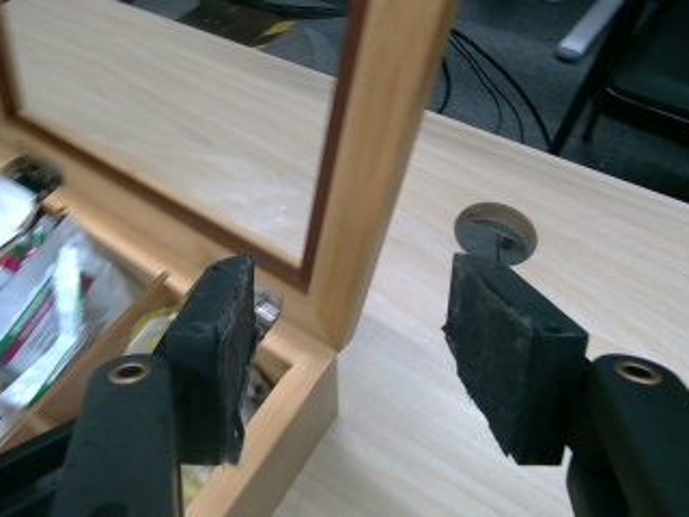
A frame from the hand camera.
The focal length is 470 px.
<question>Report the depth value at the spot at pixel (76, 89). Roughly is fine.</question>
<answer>About 385 mm</answer>
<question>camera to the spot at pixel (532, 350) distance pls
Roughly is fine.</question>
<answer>About 71 mm</answer>
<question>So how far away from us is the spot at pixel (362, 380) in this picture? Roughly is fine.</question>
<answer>About 245 mm</answer>
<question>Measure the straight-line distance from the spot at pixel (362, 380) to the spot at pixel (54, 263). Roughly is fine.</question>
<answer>About 156 mm</answer>
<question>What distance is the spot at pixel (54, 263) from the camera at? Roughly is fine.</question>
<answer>About 189 mm</answer>
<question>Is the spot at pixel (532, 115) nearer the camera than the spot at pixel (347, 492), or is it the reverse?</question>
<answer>The spot at pixel (347, 492)</answer>
